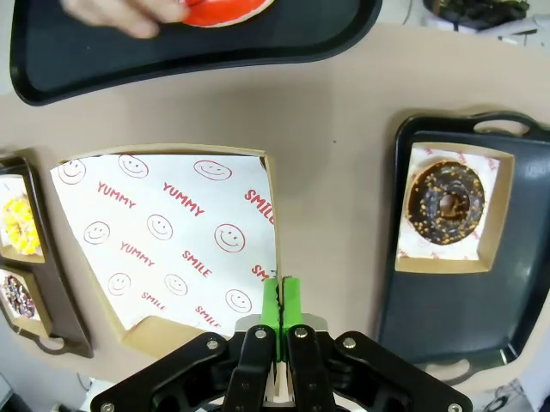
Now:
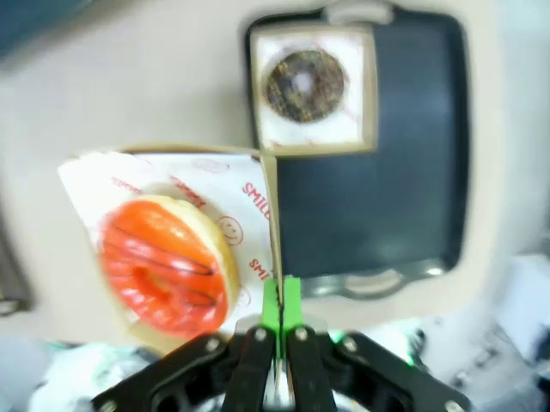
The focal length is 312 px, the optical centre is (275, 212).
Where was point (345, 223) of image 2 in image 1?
[439, 322]
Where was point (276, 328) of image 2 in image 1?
on the gripper
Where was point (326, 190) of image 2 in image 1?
[432, 294]
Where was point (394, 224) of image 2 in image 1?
[478, 322]
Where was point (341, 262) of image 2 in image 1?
[426, 352]
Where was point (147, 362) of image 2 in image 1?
hidden
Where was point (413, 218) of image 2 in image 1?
[495, 317]
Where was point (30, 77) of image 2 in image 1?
[111, 118]
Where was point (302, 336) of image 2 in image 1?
on the gripper
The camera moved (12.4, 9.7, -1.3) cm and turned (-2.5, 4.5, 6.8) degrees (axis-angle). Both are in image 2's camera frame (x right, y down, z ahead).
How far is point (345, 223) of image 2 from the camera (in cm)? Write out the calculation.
Same point in image 1: (439, 322)
Lens distortion: too large to triangulate
Depth ≈ 42.0 cm
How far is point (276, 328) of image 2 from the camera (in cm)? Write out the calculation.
Same point in image 1: it moves with the camera, so can't triangulate
Depth ≈ 11.6 cm
